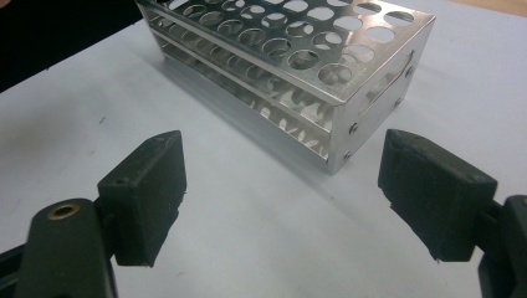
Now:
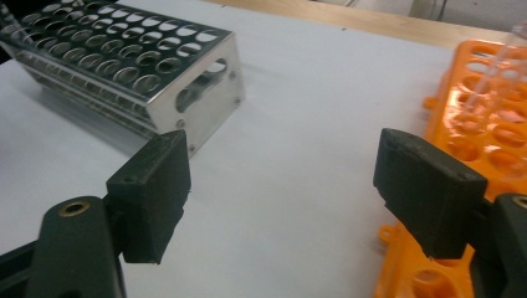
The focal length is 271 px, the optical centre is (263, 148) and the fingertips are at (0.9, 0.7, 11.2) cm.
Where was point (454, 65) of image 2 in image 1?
out of view
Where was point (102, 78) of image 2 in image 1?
[272, 60]
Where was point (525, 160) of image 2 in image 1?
out of view
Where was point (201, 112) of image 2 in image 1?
[371, 114]
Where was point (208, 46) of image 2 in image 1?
[405, 33]
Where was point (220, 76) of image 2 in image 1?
[400, 71]
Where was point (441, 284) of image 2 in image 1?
out of view
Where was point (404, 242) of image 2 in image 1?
out of view
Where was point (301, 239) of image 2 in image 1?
out of view
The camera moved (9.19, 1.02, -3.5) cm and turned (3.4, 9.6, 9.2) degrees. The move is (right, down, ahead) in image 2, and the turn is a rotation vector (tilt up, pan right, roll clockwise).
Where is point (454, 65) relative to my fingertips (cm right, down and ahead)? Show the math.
Same point in image 1: out of view, so can't triangulate
Estimated depth ≈ 21.5 cm
Right of the camera ≈ 15.3 cm
Down from the camera ≈ -6.7 cm
From the fingertips = (right, down, depth) - fingertips = (15.3, -6.7, 21.5) - (0.9, 0.7, 11.2) = (14.4, -7.4, 10.3) cm
Between the fingers? no
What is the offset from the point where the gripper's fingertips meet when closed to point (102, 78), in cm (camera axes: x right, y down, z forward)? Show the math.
Same point in image 1: (272, 60)
Lens distortion: small
Without the rotation = (272, 60) rotated by (-3.4, -9.6, -9.2) degrees = (214, 80)
Shift in x = 214 - 102 = 112 px
Pixels from centre = 214 - 263 = -49 px
Depth = (focal length * move right - pixels from centre * move ahead) / shift = (271 * 9.19 - (-49) * (-3.5)) / 112 = (2490.49 - 171.5) / 112 = 2318.99 / 112 = 20.7 cm
Right of the camera = (x - centre x) * depth / focal length = (102 - 263) * 20.7 / 271 = -12.3 cm
Down from the camera = (y - centre y) * depth / focal length = (78 - 148) * 20.7 / 271 = -5.3 cm
From the fingertips = (right, down, depth) - fingertips = (-12.3, -5.3, 20.7) - (0.9, 0.7, 11.2) = (-13.2, -6.0, 9.5) cm
Between the fingers? no
